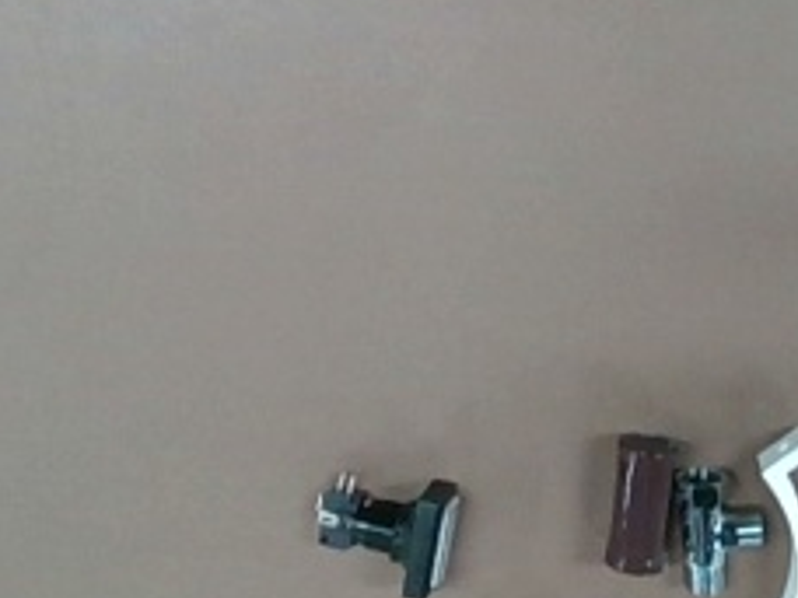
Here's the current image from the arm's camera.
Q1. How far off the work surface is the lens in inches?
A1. 24.6

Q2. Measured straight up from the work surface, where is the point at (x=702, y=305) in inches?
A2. 0.0

